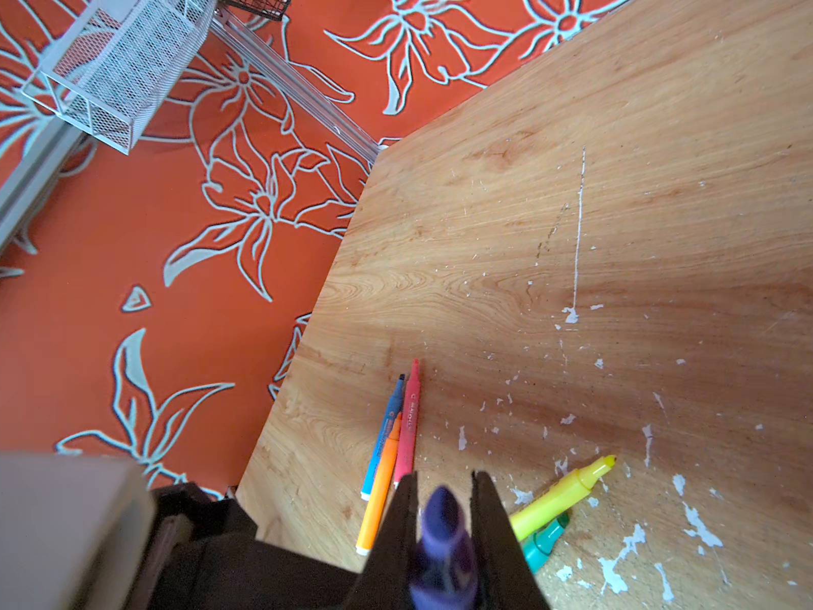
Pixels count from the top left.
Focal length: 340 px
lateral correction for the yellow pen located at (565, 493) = Right.
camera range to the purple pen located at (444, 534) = 7.0 cm.
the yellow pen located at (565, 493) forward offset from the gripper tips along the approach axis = 8.0 cm.
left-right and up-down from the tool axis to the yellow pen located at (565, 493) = 7.9 cm to the right, 11.9 cm down.
